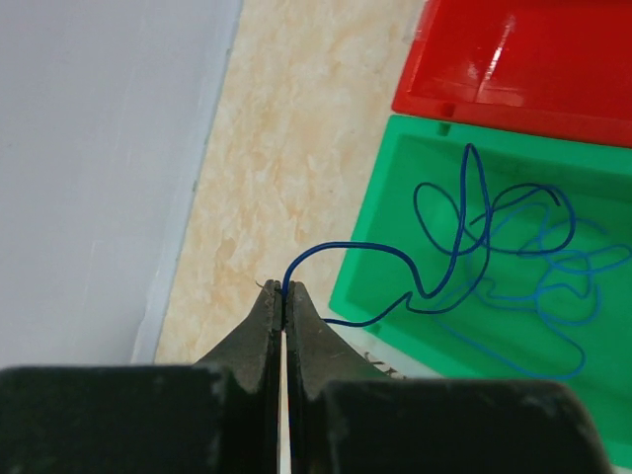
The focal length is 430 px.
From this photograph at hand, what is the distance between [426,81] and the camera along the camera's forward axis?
0.793 feet

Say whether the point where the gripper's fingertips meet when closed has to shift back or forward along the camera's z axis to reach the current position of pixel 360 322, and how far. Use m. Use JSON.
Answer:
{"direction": "forward", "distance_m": 0.096}

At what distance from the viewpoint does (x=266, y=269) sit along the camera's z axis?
41.0 centimetres

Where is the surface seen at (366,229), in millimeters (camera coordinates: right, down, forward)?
(28, -4, 247)

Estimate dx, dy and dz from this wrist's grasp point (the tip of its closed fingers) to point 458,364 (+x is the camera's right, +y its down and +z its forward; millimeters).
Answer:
(78, 42, 60)

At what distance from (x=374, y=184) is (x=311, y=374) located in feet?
0.609

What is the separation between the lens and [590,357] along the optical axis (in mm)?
240

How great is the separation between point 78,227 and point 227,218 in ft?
0.528

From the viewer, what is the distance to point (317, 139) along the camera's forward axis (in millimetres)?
379

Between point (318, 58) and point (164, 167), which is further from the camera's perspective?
point (164, 167)

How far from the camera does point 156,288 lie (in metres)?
0.528

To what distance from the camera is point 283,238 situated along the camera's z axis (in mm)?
397

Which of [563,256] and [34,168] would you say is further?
[34,168]

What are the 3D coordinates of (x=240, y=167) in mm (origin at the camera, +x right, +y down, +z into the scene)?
(-80, -73, 444)

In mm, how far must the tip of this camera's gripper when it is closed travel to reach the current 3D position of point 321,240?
221

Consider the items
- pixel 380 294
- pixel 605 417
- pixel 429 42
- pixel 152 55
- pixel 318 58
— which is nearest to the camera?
pixel 605 417

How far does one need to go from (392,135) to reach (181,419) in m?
0.228

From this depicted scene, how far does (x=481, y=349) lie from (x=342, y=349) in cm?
17.8

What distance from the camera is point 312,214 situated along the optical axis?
0.378 meters

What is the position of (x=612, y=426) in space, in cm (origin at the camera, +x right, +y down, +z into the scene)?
(12.7, 8.1, 19.1)

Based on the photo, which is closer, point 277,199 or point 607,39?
point 607,39

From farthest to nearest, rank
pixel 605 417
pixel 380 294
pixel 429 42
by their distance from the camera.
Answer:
pixel 380 294, pixel 429 42, pixel 605 417

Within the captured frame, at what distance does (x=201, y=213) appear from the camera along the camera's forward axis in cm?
48.2

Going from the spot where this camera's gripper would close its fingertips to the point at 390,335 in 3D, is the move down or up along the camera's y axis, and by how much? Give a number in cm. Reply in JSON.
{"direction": "down", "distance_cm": 3.3}

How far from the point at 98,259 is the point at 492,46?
0.433 metres

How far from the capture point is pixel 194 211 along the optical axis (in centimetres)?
49.4

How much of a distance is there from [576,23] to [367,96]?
0.469 ft
